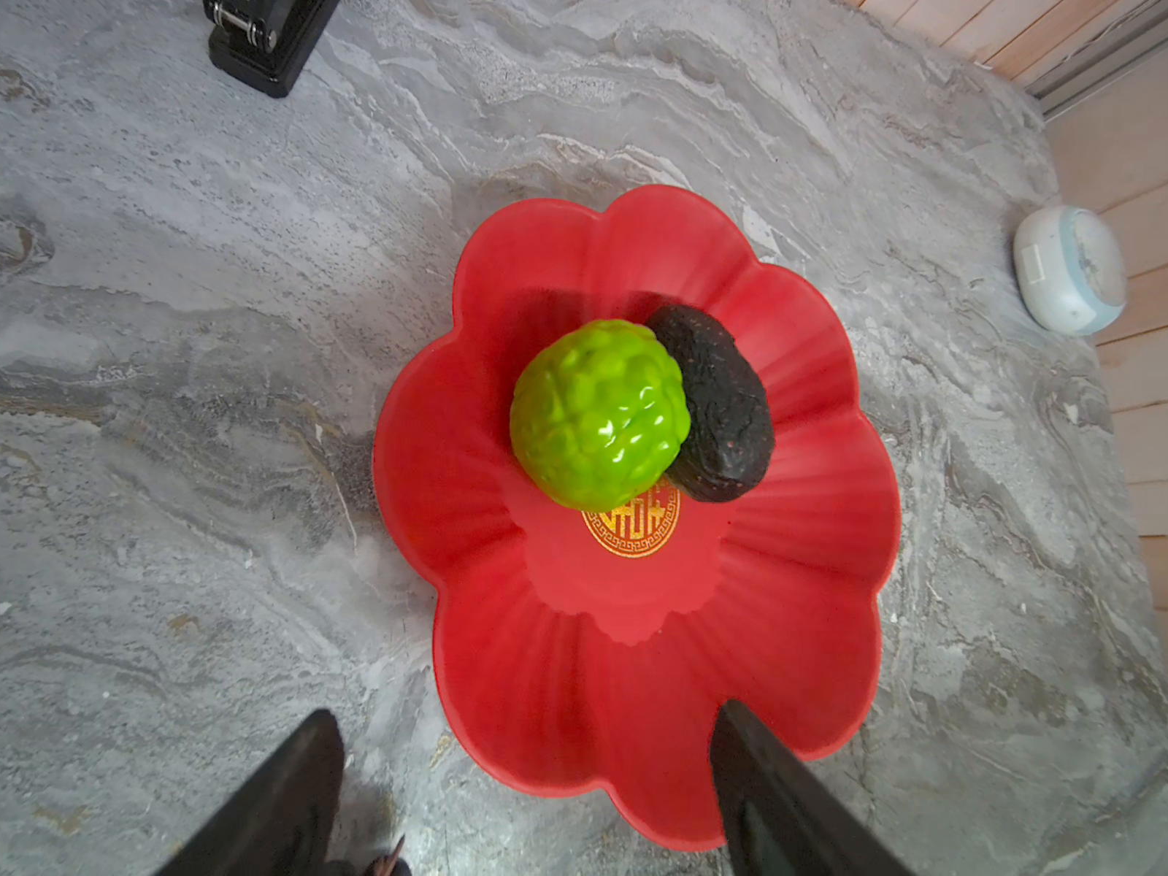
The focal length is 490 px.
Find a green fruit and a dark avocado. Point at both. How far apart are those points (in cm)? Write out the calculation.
Green fruit: pixel (601, 421), depth ≈ 17.5 cm
Dark avocado: pixel (717, 469), depth ≈ 21.5 cm
Offset in the image plane ≈ 6.0 cm
Depth offset = 21.5 − 17.5 = 4.0 cm
Straight-line distance = √(offset in the image plane² + depth offset²) = √(6.0² + 4.0²) = 7.2 cm
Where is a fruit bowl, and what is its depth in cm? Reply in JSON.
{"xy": [654, 609], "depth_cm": 24.6}
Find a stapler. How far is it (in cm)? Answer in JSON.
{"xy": [265, 34], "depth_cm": 19.7}
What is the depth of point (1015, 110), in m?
0.481
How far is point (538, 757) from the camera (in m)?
0.171
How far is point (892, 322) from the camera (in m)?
0.358
